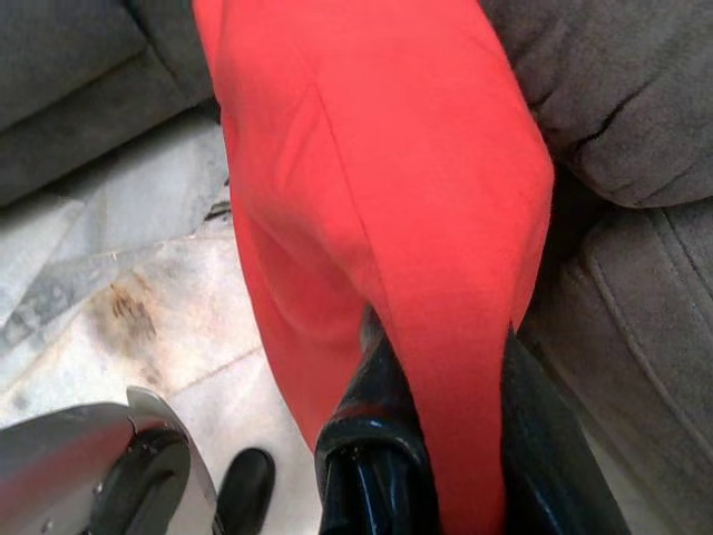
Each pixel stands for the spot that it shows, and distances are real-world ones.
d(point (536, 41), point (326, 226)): 122 millimeters
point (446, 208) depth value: 66 millimeters
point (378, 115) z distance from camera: 85 millimeters
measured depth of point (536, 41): 153 millimeters
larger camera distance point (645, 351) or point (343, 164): Point (645, 351)
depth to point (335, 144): 83 millimeters
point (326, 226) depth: 77 millimeters
